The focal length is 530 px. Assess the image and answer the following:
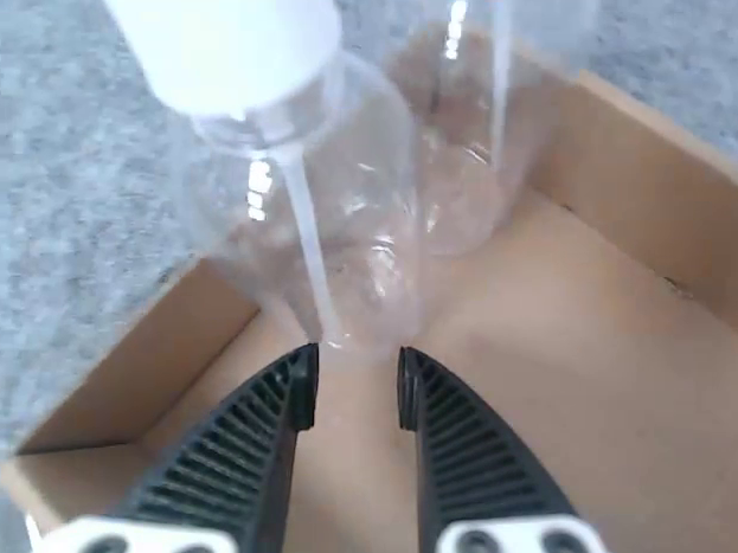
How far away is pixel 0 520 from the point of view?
16.8cm

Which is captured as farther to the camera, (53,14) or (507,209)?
(53,14)

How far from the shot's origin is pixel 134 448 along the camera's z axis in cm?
18.4

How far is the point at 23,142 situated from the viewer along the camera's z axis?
0.844ft

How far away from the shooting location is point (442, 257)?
19.5 cm

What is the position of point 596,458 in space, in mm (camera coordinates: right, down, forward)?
(73, 59, 170)

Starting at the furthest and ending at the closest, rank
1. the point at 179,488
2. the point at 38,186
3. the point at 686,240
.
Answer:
the point at 38,186
the point at 686,240
the point at 179,488

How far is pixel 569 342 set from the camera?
0.182m

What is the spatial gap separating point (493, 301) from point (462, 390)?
7.9cm

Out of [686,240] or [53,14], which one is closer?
[686,240]

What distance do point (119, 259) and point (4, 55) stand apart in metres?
0.144

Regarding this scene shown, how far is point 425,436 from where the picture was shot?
10.3 centimetres

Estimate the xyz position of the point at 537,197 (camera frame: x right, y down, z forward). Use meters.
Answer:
(0.064, -0.030, 0.202)

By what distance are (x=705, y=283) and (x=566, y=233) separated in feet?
0.155

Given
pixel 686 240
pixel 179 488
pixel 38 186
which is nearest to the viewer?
pixel 179 488

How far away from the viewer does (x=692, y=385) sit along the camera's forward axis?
0.576 ft

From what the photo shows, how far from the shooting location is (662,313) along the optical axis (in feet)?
0.604

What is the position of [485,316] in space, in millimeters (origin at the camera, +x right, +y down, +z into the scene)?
(41, 14, 188)

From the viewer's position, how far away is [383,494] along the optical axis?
0.174m

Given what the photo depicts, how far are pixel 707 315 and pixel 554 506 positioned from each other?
13.3 centimetres

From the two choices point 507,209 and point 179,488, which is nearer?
point 179,488

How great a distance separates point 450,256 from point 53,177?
18.7cm
